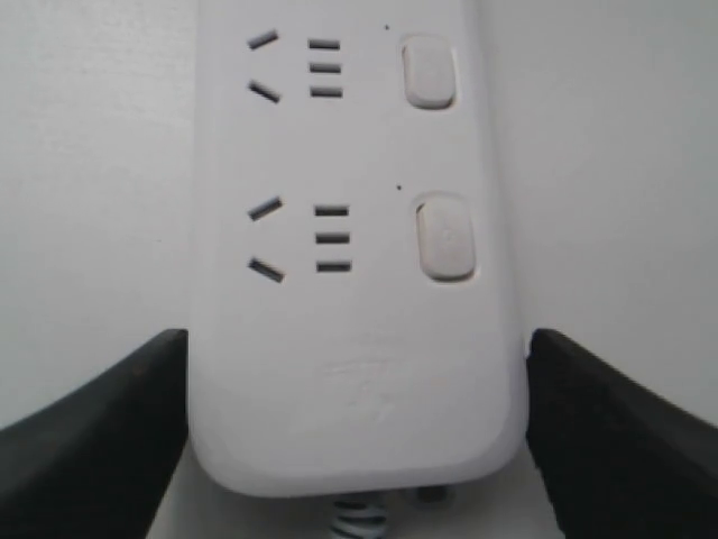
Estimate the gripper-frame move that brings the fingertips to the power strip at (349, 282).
left 0.1in, up 0.9in and forward 0.3in

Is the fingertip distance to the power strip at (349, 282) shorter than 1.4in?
yes

